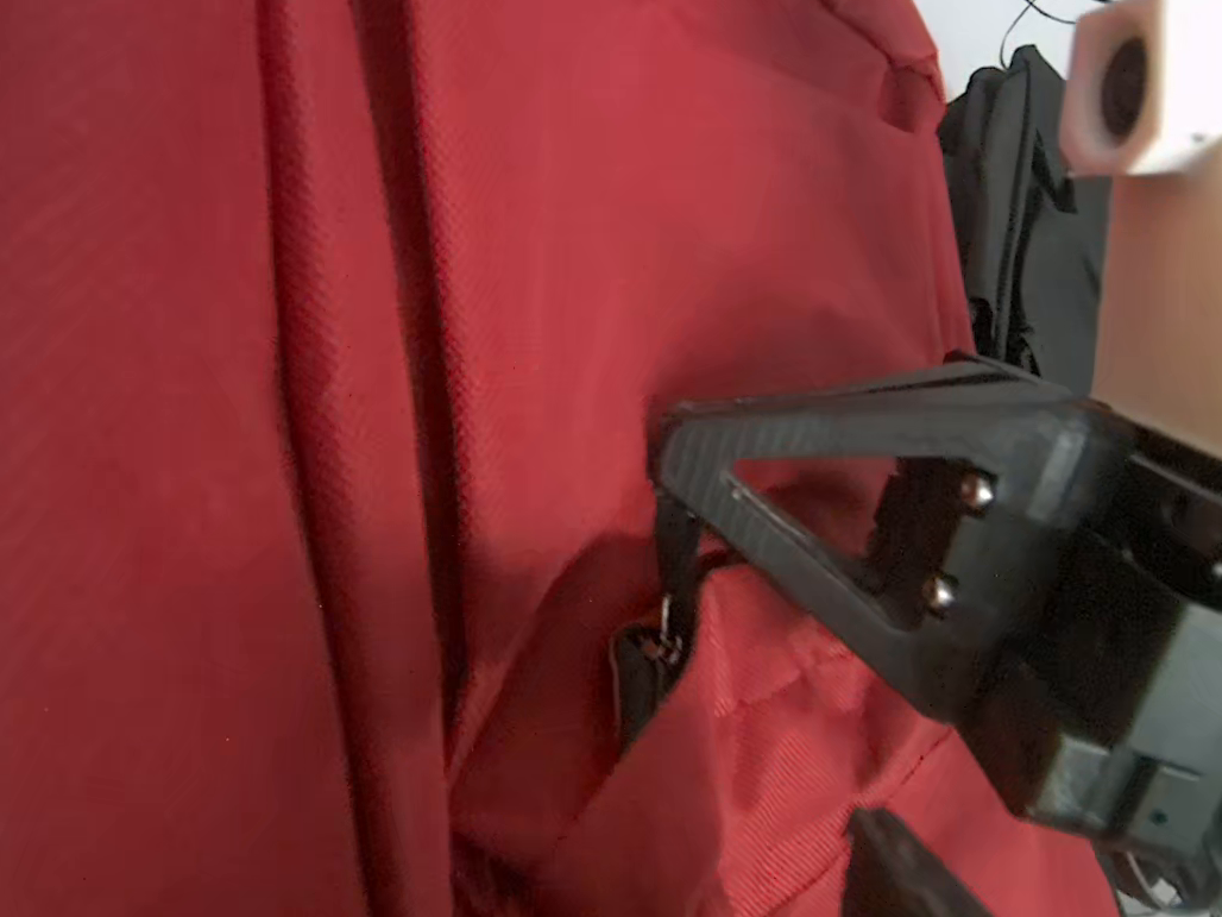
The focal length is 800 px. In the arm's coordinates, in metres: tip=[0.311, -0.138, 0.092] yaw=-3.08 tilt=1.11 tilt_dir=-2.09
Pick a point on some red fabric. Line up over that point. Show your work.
Red fabric: pixel (284, 83)
Spot straight below the gripper: (429, 824)
Gap right in the picture ~ -0.042 m
Gap up in the picture ~ 0.088 m
Picture right, in the arm's axes = (cos(yaw), sin(yaw)) = (cos(-3.08), sin(-3.08)) = (-0.998, -0.062)
Picture up, in the arm's axes = (-sin(yaw), cos(yaw)) = (0.062, -0.998)
Move = gap right * picture right + gap up * picture up = -0.042 * (-0.998, -0.062) + 0.088 * (0.062, -0.998) = (0.047, -0.085) m
New position = tip + move = (0.311, -0.138) + (0.047, -0.085) = (0.358, -0.223) m
Distance to move = sqrt(0.047**2 + (-0.085)**2) = 0.097 m
Lined up before moving (within 0.02 m)? 0.097 >= 0.02, so no
